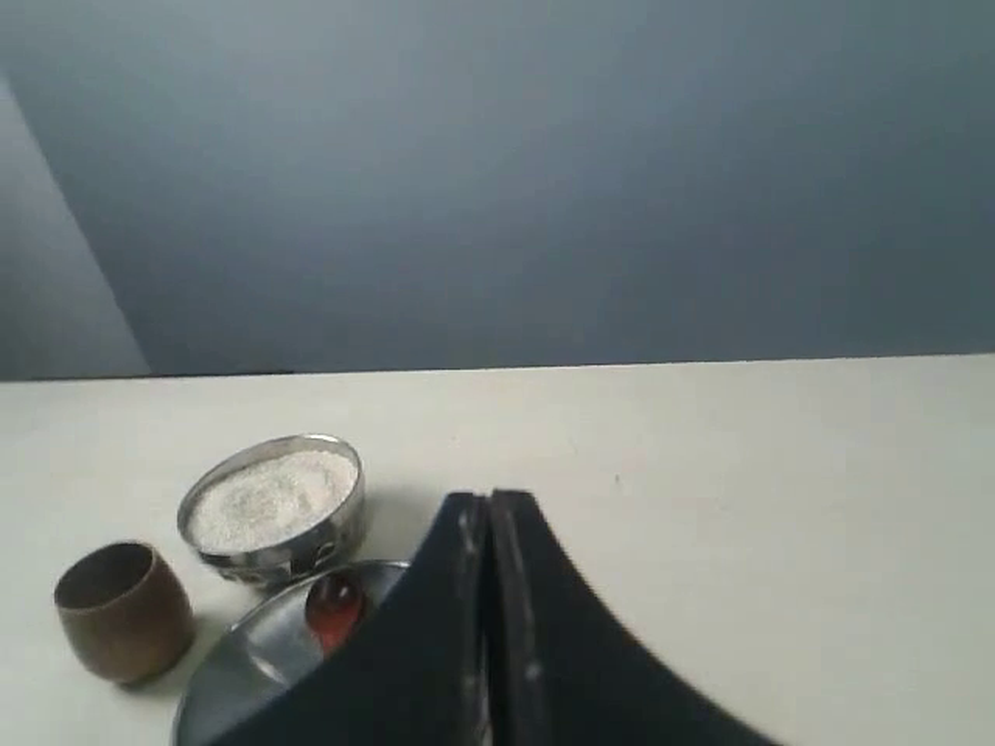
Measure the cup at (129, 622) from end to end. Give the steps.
Physical span ≈ 9.3 cm
Opposite edges: (95, 552), (156, 676)
Apparent span = √((156 - 95)² + (676 - 552)²) = 138 px
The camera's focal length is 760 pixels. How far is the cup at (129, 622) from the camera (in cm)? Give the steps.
Depth = focal length · physical span / apparent span = 760 · 9.3 / 138 = 51.2 cm
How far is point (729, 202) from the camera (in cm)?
88.6
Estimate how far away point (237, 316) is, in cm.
119.3
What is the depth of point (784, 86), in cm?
80.9
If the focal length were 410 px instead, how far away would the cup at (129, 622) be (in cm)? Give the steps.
Depth = focal length · physical span / apparent span = 410 · 9.3 / 138 = 27.6 cm
